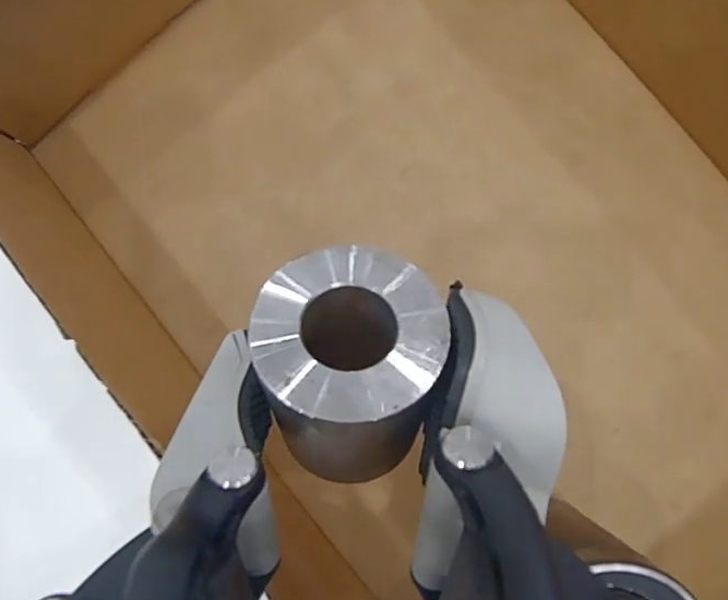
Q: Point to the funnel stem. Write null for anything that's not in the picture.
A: null
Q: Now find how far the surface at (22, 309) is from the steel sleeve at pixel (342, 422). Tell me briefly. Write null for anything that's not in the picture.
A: Best guess: 6.8 inches.
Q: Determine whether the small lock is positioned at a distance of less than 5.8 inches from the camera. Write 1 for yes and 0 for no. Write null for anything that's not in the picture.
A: null
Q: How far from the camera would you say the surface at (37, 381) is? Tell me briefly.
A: Roughly 7.9 inches.
